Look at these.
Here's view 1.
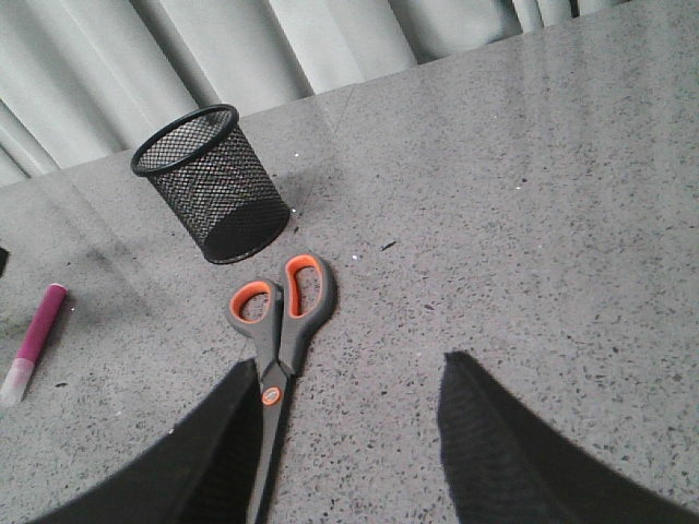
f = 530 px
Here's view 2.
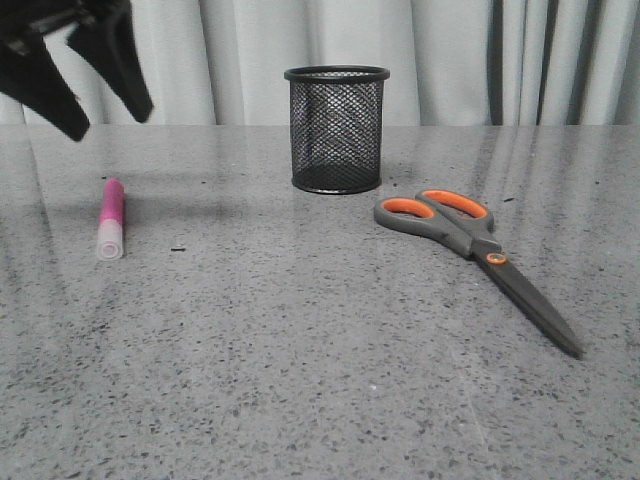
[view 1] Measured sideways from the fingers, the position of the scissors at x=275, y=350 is 0.045m to the left.
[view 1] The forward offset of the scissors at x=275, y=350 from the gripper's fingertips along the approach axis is 0.186m.
